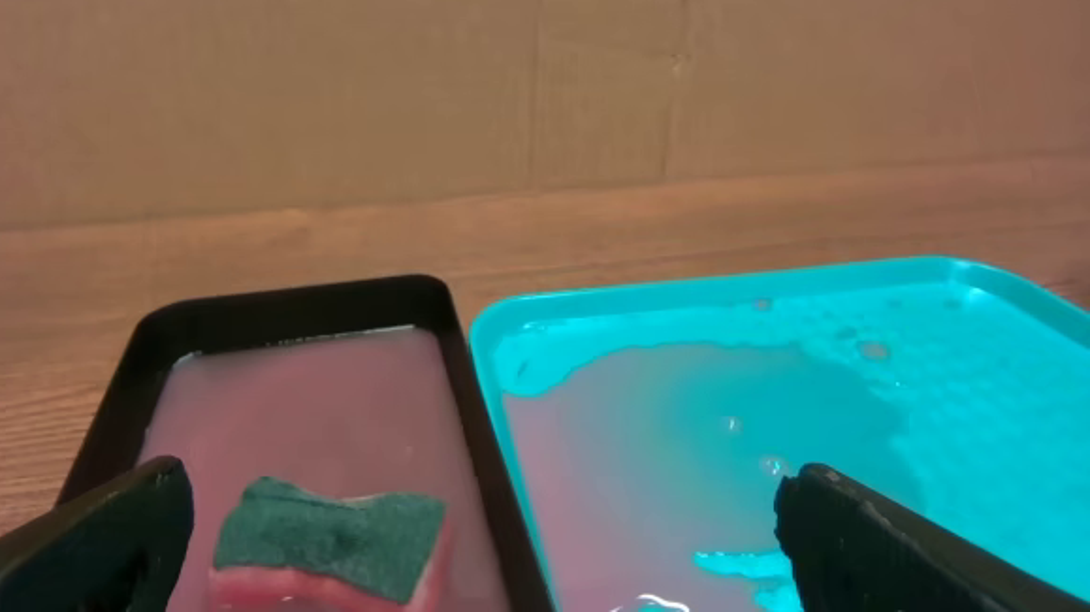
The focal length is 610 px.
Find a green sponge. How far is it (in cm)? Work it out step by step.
Position in the image: (360, 543)
Edge pixels: (229, 515), (431, 552)
Size in the image = √((431 - 229)² + (552 - 515)²) = 205 px
True size ≈ 8.6 cm
Distance from the camera = focal length · true size / size in the image = 610 · 8.6 / 205 = 25.6 cm
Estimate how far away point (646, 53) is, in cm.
59.8
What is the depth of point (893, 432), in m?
0.33
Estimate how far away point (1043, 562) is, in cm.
26.5
